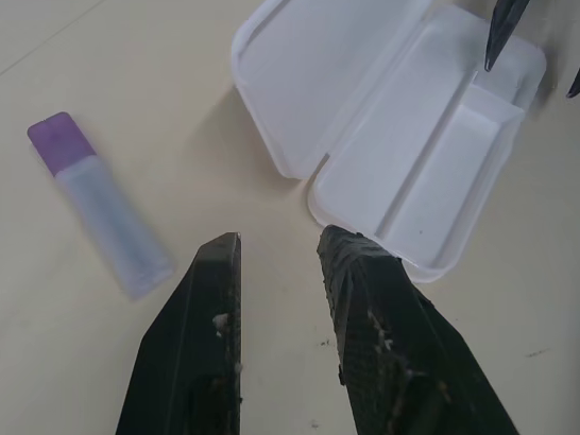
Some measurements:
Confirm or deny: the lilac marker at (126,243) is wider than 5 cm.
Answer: no
